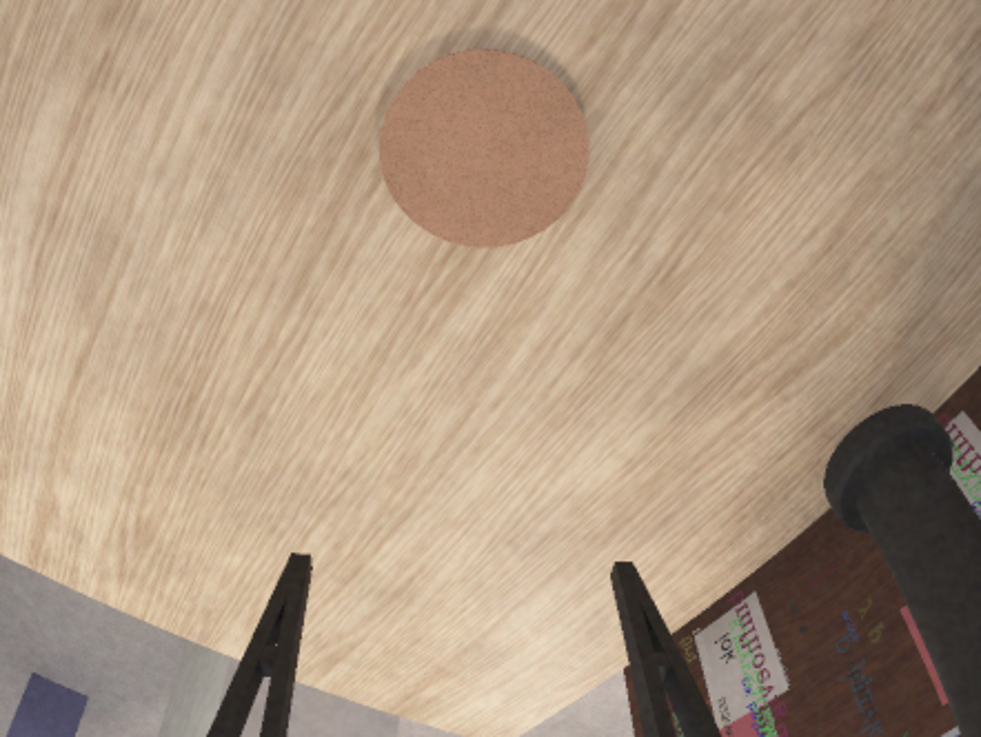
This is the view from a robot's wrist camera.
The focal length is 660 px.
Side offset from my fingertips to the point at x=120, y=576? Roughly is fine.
left 23 cm

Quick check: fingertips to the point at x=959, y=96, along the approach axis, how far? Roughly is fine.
approx. 18 cm

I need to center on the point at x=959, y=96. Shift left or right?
right

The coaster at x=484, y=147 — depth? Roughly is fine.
approx. 25 cm

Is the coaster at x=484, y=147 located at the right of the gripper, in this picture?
yes

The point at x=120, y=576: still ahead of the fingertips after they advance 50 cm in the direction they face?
no

